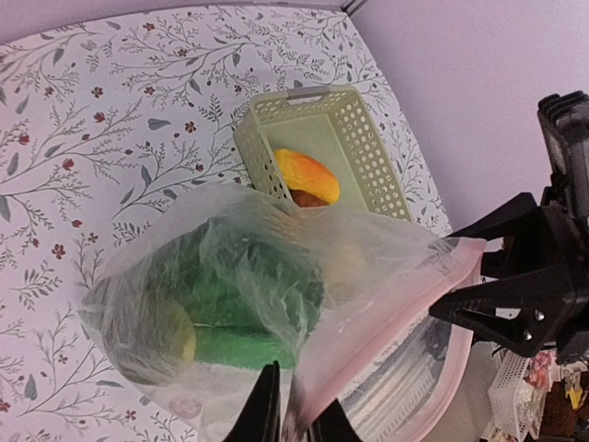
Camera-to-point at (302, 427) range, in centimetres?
6.6 cm
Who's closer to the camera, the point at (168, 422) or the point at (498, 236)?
the point at (498, 236)
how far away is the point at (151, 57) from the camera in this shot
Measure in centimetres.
39.0 cm
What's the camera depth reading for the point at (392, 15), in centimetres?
63.1 cm
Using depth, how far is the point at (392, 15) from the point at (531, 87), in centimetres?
36.9 cm
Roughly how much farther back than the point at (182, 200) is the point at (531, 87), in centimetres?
10.2 cm
